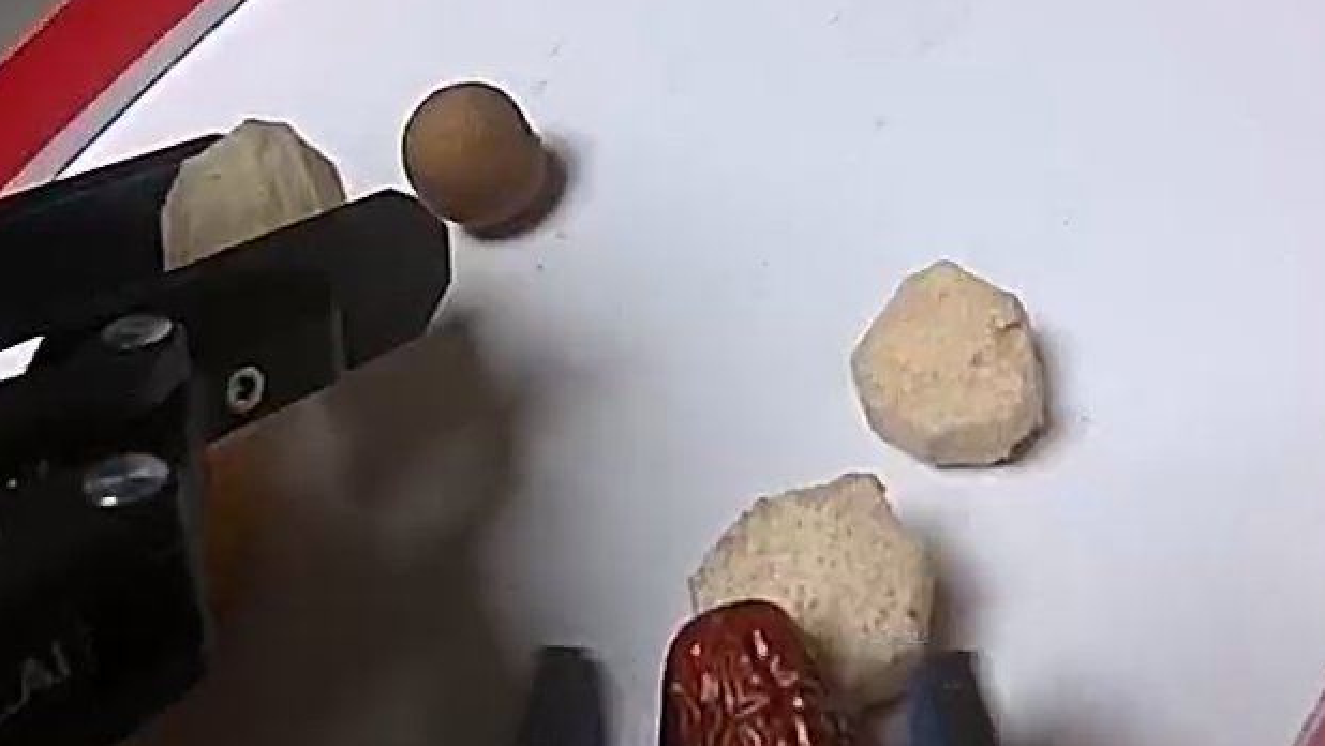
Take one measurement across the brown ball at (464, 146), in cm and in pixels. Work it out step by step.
Real size: about 2.4 cm
Edges: (428, 96), (521, 224)
Size in pixels = sqrt((521 - 428)^2 + (224 - 96)^2) = 158 px
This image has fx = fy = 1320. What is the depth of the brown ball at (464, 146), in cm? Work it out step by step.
Depth = focal length * real size / size in pixels = 1320 * 2.4 / 158 = 20.1 cm
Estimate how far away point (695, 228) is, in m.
0.20
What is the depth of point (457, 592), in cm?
17.0
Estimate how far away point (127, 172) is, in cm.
15.9
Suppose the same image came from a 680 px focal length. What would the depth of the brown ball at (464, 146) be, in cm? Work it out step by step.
Depth = focal length * real size / size in pixels = 680 * 2.4 / 158 = 10.3 cm
